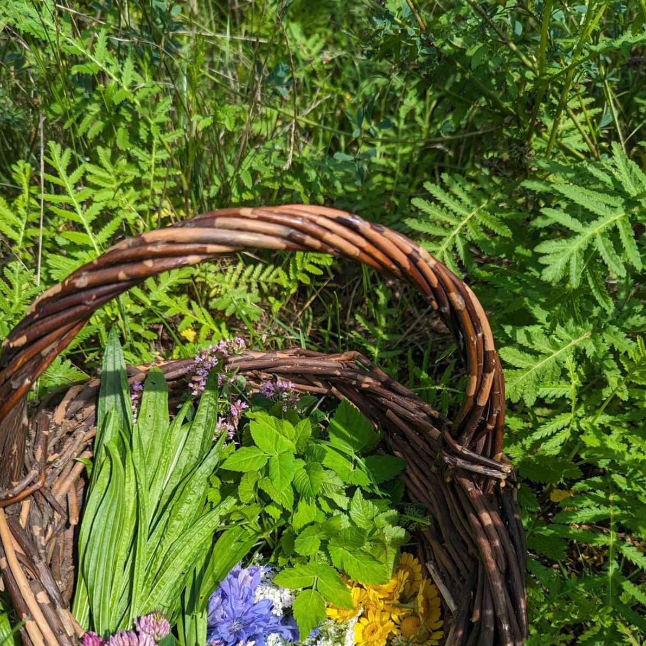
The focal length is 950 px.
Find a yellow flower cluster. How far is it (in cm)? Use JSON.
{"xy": [395, 609], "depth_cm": 51.2}
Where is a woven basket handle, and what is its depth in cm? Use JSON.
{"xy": [205, 247], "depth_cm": 38.1}
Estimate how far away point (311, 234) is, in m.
0.39
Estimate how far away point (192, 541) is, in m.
0.50
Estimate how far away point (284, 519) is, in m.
0.52
